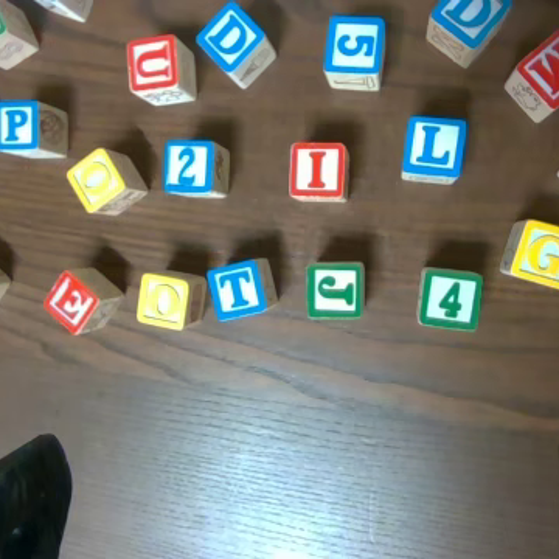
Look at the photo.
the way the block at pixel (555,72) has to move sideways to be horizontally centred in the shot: left.
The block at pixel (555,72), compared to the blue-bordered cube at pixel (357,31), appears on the right side in the image.
